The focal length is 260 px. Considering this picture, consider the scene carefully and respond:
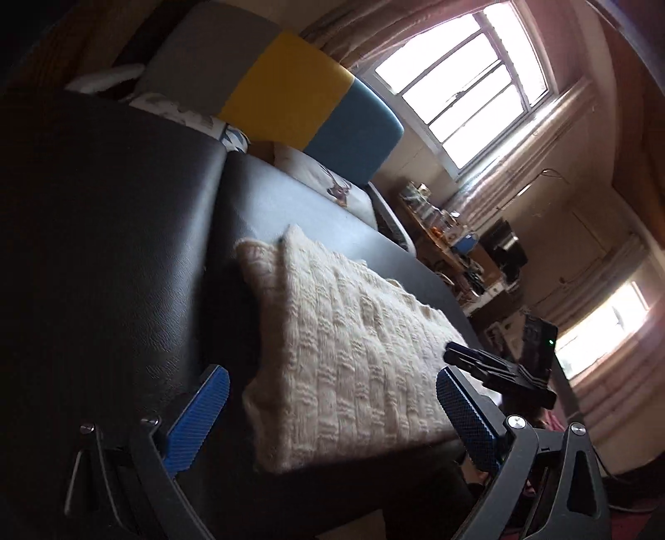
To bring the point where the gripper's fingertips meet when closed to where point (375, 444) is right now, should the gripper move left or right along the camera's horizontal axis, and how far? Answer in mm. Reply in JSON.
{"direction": "right", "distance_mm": 31}

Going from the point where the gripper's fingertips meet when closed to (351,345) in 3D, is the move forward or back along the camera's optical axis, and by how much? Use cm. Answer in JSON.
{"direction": "forward", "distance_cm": 6.2}

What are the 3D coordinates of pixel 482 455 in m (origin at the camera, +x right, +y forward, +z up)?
(0.053, 0.065, -0.059)

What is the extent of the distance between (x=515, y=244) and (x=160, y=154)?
3.044 m

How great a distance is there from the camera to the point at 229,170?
0.343m

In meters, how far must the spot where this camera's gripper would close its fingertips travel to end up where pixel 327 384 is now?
0.039

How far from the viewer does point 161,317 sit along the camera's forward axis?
5.98 inches

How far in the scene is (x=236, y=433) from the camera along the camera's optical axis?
141 mm

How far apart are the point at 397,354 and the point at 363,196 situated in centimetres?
93.7

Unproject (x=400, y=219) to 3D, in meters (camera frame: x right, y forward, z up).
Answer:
(0.463, 1.640, 0.476)

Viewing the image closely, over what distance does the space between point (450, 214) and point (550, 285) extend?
1.926 meters

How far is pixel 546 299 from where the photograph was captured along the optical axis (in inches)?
88.89

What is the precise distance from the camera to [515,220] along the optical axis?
2.111 metres

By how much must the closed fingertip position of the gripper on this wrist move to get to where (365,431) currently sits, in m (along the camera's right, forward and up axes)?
(0.023, 0.023, -0.061)

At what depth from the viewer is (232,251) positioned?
0.800 ft

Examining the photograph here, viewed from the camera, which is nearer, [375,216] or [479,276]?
[375,216]

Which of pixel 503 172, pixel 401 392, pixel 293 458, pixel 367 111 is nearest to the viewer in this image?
pixel 293 458

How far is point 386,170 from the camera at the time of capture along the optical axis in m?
1.448

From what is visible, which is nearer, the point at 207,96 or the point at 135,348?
the point at 135,348

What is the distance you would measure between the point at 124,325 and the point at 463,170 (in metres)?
2.144

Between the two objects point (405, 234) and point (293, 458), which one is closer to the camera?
point (293, 458)

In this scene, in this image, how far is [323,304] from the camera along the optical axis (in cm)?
20.2

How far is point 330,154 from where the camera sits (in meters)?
0.974

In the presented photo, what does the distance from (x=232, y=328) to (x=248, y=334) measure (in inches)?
0.56

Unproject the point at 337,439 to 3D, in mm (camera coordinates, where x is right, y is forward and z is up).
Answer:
(4, 140, -93)

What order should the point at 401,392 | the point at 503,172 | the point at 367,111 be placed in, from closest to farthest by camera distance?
the point at 401,392
the point at 367,111
the point at 503,172

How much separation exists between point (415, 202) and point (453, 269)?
1.777 ft
